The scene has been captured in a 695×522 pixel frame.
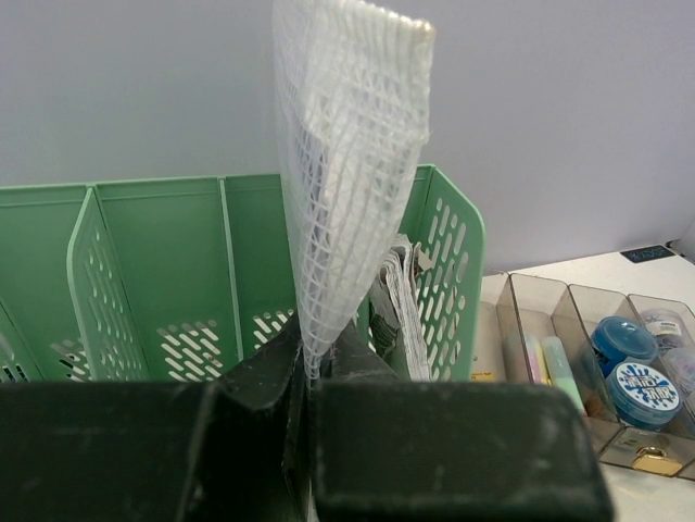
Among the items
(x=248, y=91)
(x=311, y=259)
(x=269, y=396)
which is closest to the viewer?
(x=269, y=396)

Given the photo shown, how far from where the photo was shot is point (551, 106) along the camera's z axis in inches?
20.54

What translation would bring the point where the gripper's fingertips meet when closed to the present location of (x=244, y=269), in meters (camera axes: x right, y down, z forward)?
(-0.070, -0.014, 0.192)

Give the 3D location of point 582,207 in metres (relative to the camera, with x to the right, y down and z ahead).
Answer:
(0.382, -0.091, 0.665)

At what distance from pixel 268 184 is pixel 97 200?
0.366 feet

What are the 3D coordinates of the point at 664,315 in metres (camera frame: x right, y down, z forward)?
(0.420, 0.066, 0.545)

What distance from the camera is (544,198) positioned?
0.62 metres

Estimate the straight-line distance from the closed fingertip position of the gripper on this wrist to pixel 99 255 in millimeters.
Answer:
190

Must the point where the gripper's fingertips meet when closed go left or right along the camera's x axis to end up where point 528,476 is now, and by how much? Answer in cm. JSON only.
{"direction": "right", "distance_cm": 1.9}

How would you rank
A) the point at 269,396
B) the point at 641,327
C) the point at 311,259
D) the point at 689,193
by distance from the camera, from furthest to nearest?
the point at 689,193 > the point at 641,327 > the point at 311,259 > the point at 269,396

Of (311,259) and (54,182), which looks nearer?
(311,259)

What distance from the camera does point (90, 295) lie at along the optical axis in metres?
0.24

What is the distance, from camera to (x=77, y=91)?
0.34 meters

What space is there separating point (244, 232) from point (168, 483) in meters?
0.29

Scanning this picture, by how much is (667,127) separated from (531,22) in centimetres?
33.3

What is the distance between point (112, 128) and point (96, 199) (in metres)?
0.13

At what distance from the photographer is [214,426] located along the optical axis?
1.64 inches

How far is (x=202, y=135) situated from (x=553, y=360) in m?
0.46

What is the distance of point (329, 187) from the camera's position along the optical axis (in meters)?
0.09

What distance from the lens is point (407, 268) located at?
0.844 feet

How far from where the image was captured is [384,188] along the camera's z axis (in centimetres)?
8.5

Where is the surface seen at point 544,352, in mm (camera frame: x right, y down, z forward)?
(254, 108, 524)

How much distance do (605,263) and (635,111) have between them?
0.873 ft

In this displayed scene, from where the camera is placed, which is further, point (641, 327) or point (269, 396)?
point (641, 327)

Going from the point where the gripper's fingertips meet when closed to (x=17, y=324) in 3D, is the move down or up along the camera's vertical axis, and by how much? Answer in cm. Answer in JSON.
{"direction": "down", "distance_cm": 2.6}

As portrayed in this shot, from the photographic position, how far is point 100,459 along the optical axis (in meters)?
0.03

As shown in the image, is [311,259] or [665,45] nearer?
[311,259]
